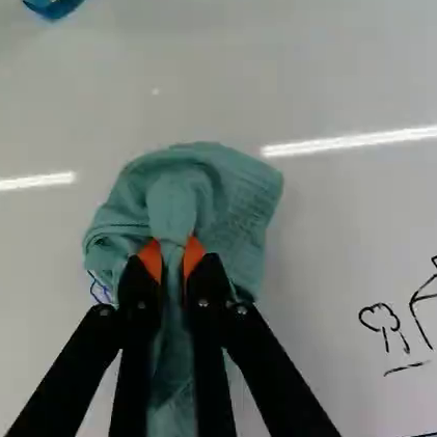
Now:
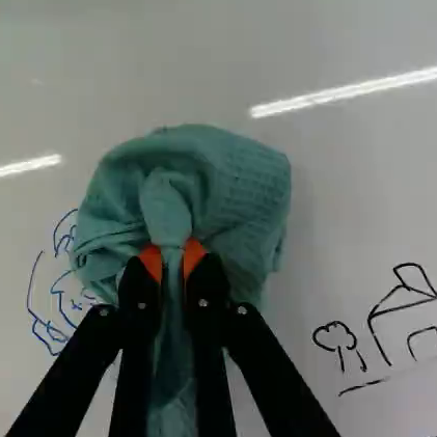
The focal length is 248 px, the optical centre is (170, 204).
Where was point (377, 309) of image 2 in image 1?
[417, 295]
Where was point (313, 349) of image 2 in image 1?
[359, 329]
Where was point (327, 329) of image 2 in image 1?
[372, 310]
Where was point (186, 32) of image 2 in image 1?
[248, 51]
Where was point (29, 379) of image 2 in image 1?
hidden
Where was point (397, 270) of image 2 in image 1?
[434, 260]
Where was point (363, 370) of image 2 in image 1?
[407, 351]
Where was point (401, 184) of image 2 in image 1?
[435, 185]
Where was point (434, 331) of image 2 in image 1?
out of view
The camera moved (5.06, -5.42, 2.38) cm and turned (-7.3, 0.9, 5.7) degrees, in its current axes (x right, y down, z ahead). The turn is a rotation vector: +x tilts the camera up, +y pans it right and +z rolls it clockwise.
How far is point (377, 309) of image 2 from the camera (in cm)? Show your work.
Same point in image 1: (417, 295)
Lens distortion: too large to triangulate
Depth by eye ≈ 19.3 cm
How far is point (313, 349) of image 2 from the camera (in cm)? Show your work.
Same point in image 1: (359, 329)
Lens distortion: small
Corrected for the turn = (359, 329) rotated by (7.3, -0.9, -5.7) degrees = (353, 273)
Disparity in y = 273 − 349 = -76 px
Pixels from centre = 273 − 204 = 69 px
Depth = (focal length × move down − pixels from centre × move ahead) ÷ disparity = (248 × (-5.42) − 69 × 2.38) ÷ (-76) = (-1344.16 − 164.22) ÷ (-76) = -1508.38 ÷ (-76) = 19.8 cm
